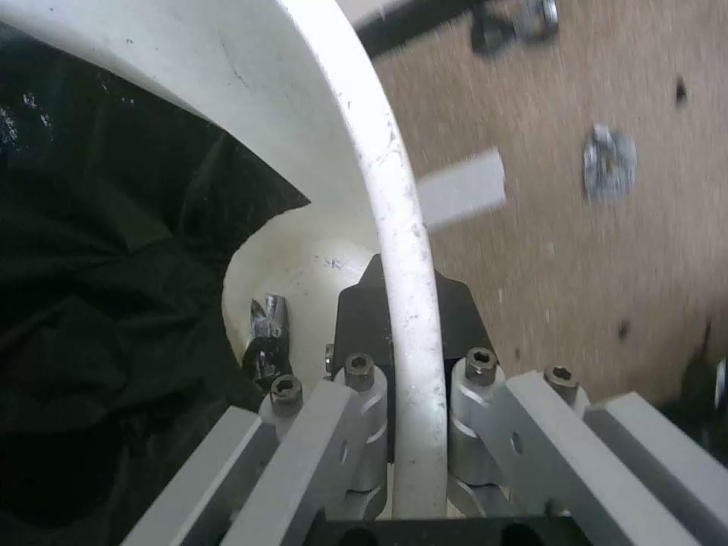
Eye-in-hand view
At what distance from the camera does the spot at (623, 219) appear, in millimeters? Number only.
377
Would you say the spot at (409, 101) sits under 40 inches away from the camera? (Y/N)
Y.
